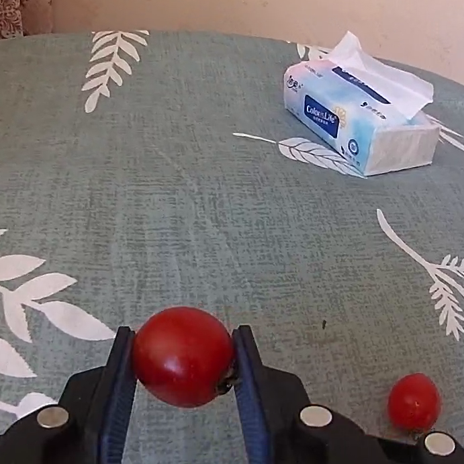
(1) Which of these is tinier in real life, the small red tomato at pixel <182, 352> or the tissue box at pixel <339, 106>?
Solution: small red tomato
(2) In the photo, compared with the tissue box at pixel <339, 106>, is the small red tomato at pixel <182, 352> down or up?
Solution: down
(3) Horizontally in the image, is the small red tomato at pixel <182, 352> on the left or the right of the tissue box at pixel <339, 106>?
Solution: left
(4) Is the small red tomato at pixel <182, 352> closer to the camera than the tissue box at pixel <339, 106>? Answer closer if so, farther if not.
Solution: closer
